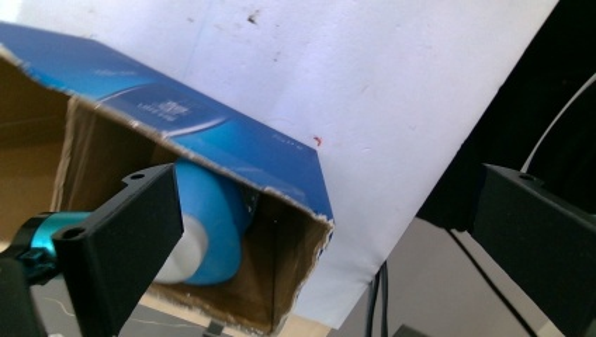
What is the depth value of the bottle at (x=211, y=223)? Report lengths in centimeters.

The bottle at (x=211, y=223) sits about 16.0cm away.

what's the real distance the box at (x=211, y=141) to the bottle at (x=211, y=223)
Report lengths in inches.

Around 2.1in, point to point.

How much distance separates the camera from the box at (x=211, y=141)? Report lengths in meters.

Roughly 0.186m.

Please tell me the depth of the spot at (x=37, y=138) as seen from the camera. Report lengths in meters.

0.272m or so.

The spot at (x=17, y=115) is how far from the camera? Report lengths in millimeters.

Somewhere near 257mm.

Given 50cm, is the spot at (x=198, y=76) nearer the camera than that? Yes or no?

yes

